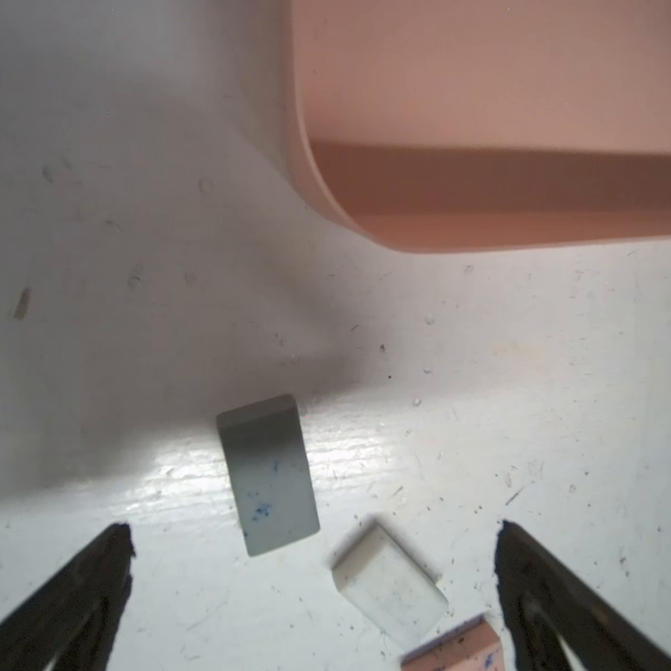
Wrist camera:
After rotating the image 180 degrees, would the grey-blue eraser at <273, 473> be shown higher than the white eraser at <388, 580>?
no
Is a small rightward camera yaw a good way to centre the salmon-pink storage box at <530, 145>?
yes
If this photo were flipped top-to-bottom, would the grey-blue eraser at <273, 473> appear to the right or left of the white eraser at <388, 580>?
left
